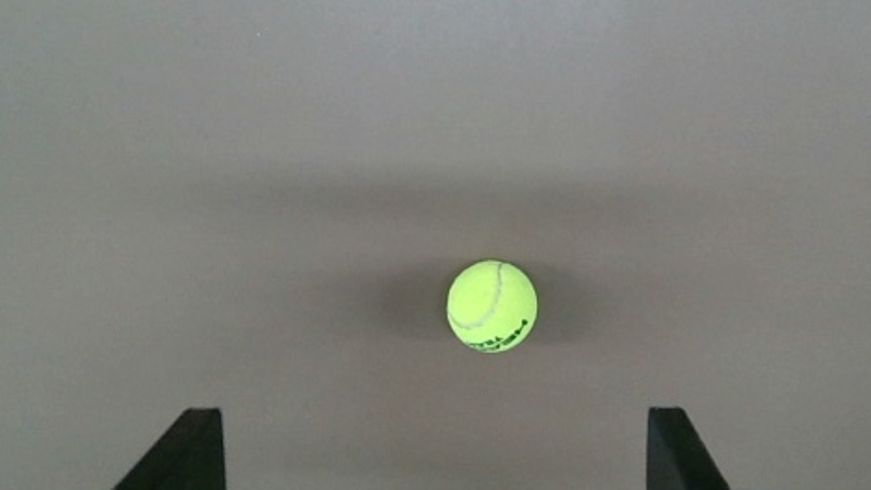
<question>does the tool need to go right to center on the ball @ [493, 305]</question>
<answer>Yep.</answer>
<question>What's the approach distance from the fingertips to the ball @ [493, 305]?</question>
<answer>About 14.6 inches along the axis.</answer>
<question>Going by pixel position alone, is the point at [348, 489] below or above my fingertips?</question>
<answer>In the picture, the point at [348, 489] is below the fingertips.</answer>
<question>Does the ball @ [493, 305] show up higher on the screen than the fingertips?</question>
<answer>Yep.</answer>
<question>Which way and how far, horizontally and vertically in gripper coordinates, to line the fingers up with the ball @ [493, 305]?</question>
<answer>You'd move 0.7 inches right and 3.4 inches down.</answer>
